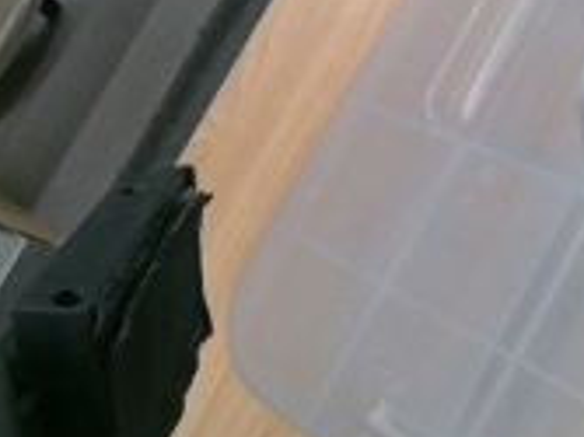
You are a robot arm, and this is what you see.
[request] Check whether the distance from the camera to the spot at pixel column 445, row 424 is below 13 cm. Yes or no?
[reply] No.
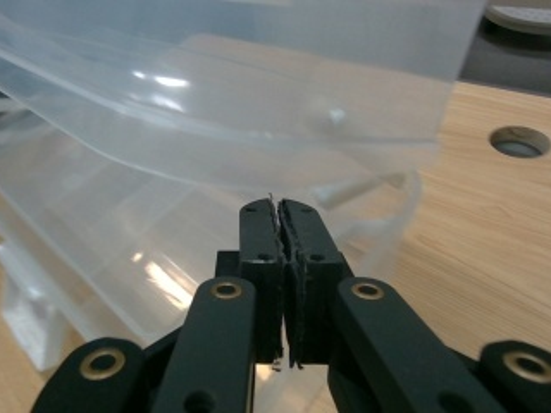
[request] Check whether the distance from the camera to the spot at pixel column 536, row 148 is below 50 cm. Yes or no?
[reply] Yes.
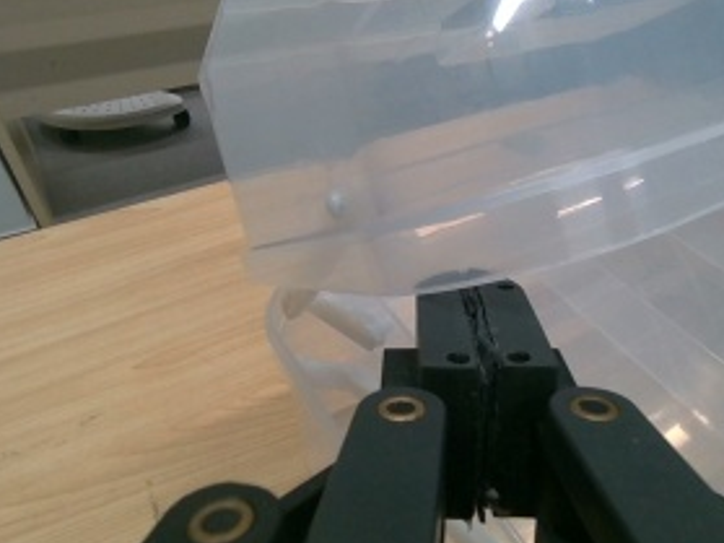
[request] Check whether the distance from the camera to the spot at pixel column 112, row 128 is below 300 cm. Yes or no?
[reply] Yes.
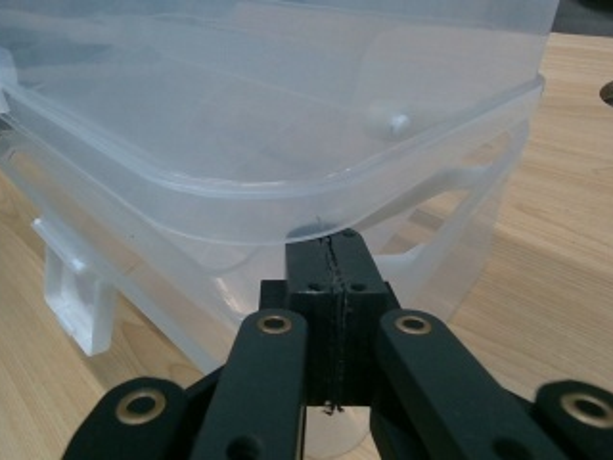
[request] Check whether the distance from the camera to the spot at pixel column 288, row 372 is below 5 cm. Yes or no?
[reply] No.
